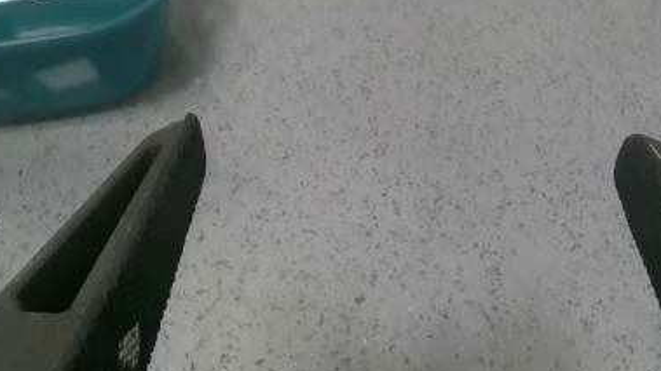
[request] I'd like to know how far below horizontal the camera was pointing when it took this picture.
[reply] 49 deg
